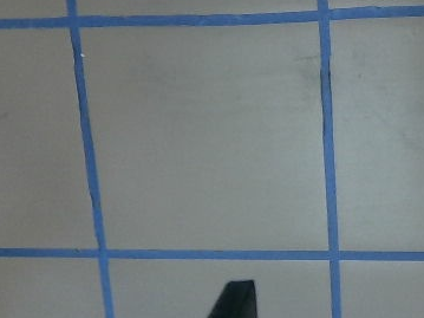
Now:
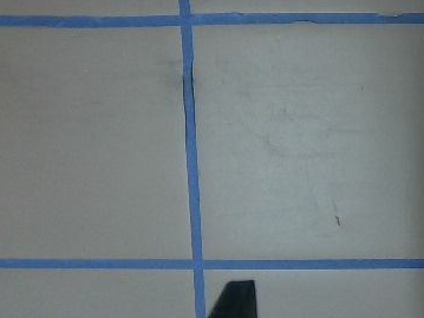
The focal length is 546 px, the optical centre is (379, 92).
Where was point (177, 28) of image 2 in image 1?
[315, 24]
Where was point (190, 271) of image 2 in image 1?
[327, 262]
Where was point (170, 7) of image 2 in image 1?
[308, 3]
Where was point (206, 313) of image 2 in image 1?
[341, 303]
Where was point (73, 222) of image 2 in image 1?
[214, 214]
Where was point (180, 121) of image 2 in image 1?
[317, 115]
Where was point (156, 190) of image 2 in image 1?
[294, 183]
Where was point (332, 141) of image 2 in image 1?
out of view
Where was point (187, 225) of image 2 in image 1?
[324, 217]
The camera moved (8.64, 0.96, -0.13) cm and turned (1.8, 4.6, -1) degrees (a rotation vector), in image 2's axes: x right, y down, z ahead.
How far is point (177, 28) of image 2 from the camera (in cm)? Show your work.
Same point in image 1: (315, 24)
Lens distortion: small
With the camera's turn undone = (315, 24) rotated by (-1.8, -4.6, 1) degrees = (271, 39)
Shift in x = 271 - 177 = 94 px
Pixels from centre = 271 - 379 = -108 px
Depth = (focal length * move right - pixels from centre * move ahead) / shift = (546 * 8.64 - (-108) * (-0.13)) / 94 = (4717.44 - 14.04) / 94 = 4703.4 / 94 = 50.0 cm
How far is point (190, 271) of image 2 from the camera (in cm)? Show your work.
Same point in image 1: (327, 262)
Lens distortion: small
With the camera's turn undone = (327, 262) rotated by (-1.8, -4.6, 1) degrees = (278, 282)
Shift in x = 278 - 190 = 88 px
Pixels from centre = 278 - 379 = -101 px
Depth = (focal length * move right - pixels from centre * move ahead) / shift = (546 * 8.64 - (-101) * (-0.13)) / 88 = (4717.44 - 13.13) / 88 = 4704.31 / 88 = 53.5 cm
